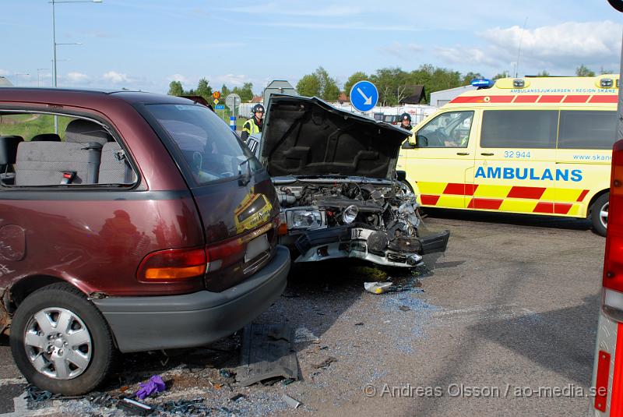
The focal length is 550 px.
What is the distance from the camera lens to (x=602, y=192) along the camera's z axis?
330 inches

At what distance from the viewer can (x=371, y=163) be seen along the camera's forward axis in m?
6.71

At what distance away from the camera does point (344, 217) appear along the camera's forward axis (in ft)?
18.7

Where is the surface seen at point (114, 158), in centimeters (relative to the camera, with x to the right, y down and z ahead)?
(-122, -31, 344)

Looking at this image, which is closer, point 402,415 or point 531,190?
point 402,415

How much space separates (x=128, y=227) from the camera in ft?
10.2

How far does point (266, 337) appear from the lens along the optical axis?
423 centimetres

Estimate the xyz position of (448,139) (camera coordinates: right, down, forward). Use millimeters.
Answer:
(2295, -1144, 9250)

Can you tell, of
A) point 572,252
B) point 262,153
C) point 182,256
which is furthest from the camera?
point 572,252

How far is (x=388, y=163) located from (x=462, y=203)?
9.29 feet

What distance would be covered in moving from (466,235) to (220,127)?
5.47 m

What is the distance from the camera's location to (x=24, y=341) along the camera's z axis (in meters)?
3.38

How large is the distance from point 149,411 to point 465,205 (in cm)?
684

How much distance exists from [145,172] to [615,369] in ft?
8.27

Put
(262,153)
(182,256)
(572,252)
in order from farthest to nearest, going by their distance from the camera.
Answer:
1. (572,252)
2. (262,153)
3. (182,256)

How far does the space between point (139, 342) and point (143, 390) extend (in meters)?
0.45

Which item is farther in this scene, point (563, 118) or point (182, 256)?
point (563, 118)

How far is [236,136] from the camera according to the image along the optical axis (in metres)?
4.38

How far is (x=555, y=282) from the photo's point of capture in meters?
6.09

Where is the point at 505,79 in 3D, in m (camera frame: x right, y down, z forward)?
(3.23, -2.15, 9.20)

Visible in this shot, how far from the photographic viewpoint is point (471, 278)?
620 centimetres

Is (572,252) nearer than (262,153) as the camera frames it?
No

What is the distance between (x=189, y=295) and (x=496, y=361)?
2300mm
